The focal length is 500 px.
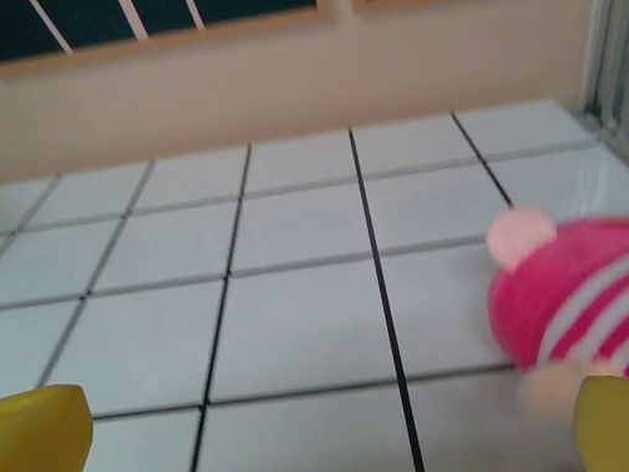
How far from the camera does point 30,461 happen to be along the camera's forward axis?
7.8 cm

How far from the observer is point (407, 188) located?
15.13 inches

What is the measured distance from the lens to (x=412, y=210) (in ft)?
1.18

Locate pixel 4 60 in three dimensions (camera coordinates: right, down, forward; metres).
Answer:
(-0.291, -0.165, 0.458)

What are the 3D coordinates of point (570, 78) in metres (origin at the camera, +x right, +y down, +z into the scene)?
(0.254, -0.157, 0.482)

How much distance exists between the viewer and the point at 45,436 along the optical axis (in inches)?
3.23

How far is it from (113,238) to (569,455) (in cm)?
34.0

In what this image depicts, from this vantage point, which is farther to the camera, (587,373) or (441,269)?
(441,269)

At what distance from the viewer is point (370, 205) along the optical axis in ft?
1.22

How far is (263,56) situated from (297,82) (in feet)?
0.13

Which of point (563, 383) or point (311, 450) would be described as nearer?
point (563, 383)

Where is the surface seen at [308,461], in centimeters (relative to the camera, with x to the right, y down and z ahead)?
(-0.2, 10.0, 22.0)

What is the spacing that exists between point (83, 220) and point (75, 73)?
5.93 inches

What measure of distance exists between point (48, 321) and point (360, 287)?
0.20 metres

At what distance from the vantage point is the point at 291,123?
1.625 ft

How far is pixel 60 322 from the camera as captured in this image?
322 mm

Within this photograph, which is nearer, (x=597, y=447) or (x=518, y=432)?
(x=597, y=447)

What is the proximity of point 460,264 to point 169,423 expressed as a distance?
0.19m

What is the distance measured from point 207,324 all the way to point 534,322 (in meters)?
0.18

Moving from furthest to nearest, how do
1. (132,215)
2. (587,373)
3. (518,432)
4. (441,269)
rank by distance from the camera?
(132,215) → (441,269) → (518,432) → (587,373)

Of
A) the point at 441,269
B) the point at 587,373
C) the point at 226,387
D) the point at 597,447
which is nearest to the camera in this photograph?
the point at 597,447

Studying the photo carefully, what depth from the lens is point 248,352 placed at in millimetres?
277

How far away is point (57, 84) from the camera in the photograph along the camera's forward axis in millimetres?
471
